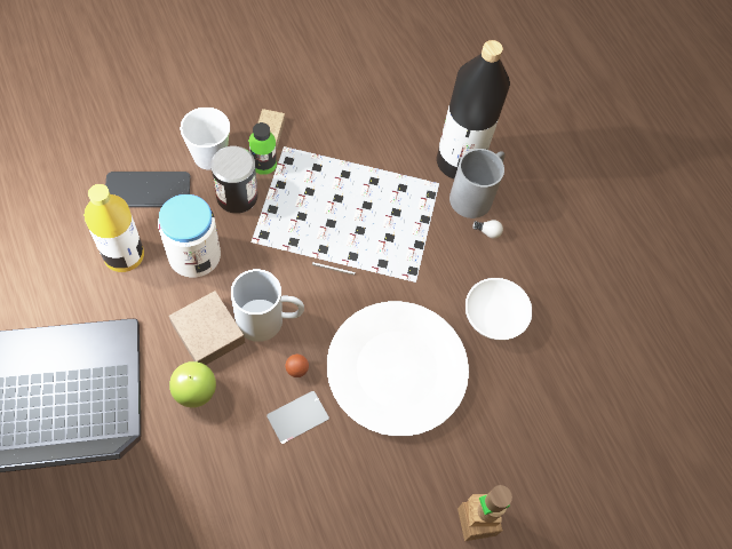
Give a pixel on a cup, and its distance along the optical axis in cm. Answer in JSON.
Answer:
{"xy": [205, 134], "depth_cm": 154.4}

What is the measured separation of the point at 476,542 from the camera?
1283 mm

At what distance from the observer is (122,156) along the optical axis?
5.064ft

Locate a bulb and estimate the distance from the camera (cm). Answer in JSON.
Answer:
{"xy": [490, 228], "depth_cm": 149.5}

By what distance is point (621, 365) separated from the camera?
1.43 metres

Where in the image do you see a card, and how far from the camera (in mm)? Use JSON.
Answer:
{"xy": [297, 416], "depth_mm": 1349}

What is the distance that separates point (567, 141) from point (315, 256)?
0.55 m

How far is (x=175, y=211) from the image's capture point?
1.34 metres

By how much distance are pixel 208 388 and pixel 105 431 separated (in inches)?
6.79

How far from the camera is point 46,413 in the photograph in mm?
1312

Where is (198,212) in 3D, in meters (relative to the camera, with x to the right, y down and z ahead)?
(-0.267, -0.099, 1.346)

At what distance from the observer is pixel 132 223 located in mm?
1356

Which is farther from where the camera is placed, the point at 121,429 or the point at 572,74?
the point at 572,74

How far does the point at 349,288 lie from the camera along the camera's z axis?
1.46m

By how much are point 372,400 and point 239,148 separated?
0.48 meters

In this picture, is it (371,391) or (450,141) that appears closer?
(371,391)

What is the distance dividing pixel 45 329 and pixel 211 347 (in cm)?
27.5

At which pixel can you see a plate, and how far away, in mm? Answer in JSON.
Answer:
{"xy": [397, 368], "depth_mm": 1393}

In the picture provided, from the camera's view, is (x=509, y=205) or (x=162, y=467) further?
(x=509, y=205)

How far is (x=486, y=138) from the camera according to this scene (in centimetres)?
146.6

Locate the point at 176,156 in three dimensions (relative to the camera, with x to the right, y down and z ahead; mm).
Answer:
(-347, -217, 1551)
